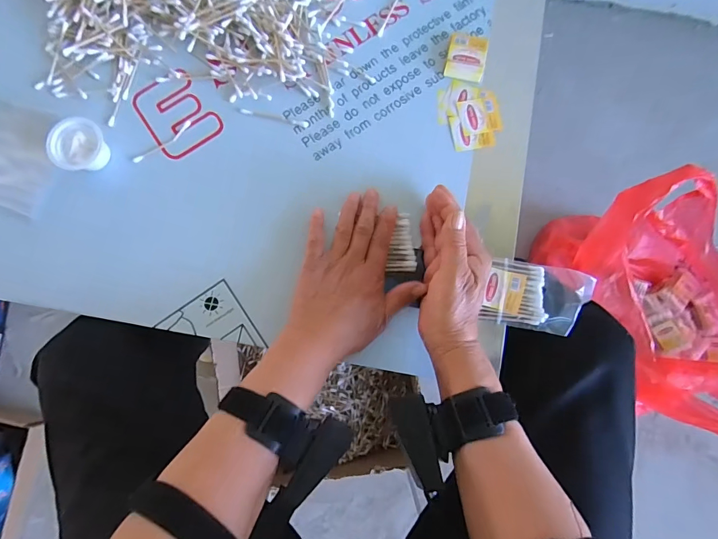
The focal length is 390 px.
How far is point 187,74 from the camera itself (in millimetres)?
429

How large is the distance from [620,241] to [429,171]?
1.337ft

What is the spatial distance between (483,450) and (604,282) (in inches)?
19.22

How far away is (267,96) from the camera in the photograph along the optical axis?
1.374ft

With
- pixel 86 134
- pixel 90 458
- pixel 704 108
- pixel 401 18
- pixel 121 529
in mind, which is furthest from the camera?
pixel 704 108

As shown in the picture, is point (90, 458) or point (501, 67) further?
point (501, 67)

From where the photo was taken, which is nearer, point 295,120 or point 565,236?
point 295,120

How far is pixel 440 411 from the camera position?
0.314 m

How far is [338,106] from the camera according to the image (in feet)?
1.393

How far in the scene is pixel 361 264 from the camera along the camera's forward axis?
375 millimetres

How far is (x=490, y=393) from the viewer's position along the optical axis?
0.296 m

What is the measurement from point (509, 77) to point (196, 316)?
420 millimetres

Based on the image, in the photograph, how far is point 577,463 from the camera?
0.338 m

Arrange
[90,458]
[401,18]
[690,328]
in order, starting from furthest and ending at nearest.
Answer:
[690,328], [401,18], [90,458]

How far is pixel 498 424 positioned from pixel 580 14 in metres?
1.081

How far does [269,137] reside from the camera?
42.0cm

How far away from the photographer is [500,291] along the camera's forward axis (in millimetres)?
383

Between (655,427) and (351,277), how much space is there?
0.838 metres

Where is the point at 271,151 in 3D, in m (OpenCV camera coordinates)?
(-0.093, -0.125, 0.418)

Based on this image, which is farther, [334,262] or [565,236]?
[565,236]

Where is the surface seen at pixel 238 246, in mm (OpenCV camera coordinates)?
(-127, -24, 417)

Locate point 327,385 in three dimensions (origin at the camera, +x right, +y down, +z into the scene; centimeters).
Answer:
(-5.9, 21.7, 73.9)

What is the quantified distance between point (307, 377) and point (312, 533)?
0.641 metres
